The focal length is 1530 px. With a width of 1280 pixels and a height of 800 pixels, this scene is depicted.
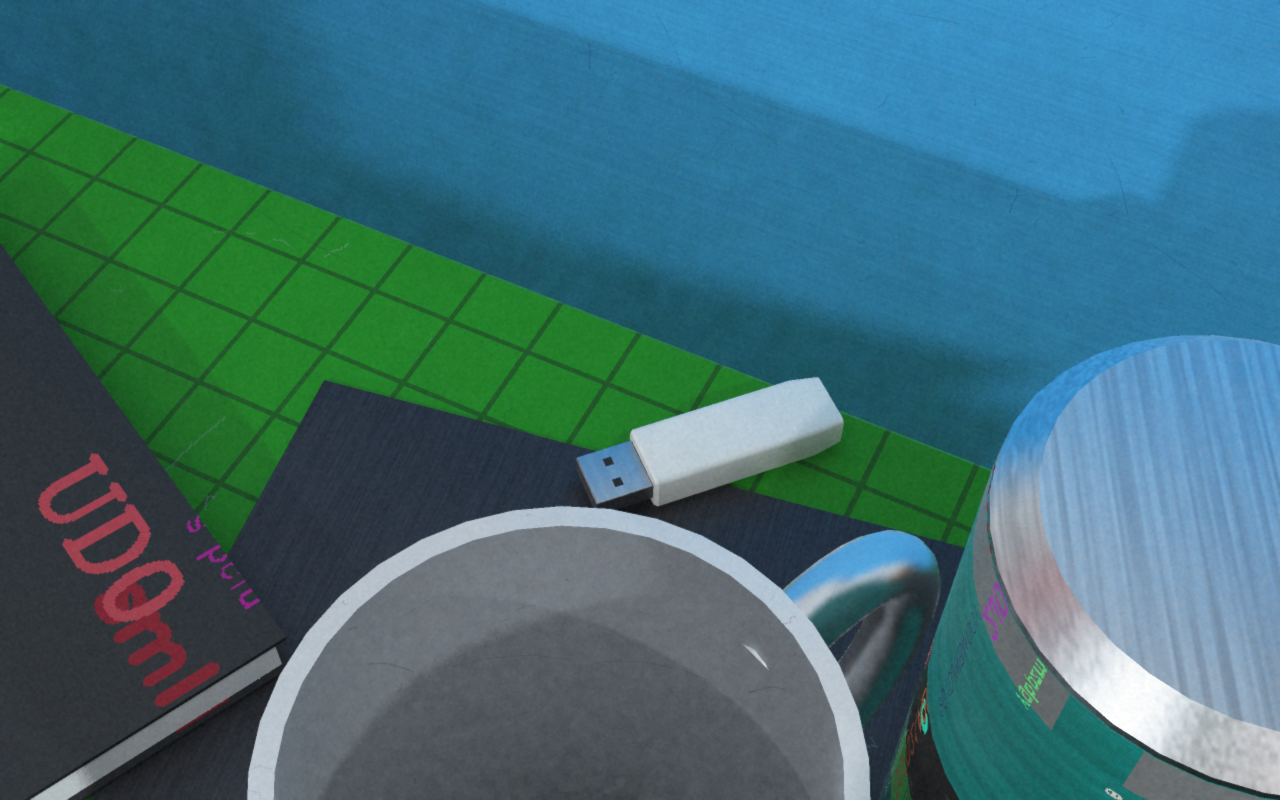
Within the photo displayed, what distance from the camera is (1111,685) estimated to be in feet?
0.46

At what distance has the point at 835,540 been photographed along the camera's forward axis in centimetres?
30.3

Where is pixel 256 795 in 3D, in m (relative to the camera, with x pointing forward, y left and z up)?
(0.176, 0.044, -0.045)

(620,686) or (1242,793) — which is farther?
(620,686)

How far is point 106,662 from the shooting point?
0.27m

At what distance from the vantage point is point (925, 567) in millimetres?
218

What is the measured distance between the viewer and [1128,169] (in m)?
0.47

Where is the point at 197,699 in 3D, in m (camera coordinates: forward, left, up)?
(0.273, 0.079, -0.053)

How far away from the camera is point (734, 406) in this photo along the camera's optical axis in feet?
1.02

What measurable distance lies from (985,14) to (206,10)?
1.078 ft

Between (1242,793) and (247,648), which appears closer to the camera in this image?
(1242,793)

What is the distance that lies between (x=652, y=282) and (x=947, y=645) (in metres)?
0.46

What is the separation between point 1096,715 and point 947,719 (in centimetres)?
3.3

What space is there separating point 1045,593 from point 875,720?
0.465 ft

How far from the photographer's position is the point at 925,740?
182mm

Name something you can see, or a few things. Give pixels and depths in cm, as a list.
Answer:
- USB stick (713, 446): 30.5 cm

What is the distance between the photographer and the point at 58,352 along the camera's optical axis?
0.32m

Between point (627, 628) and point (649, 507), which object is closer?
point (627, 628)
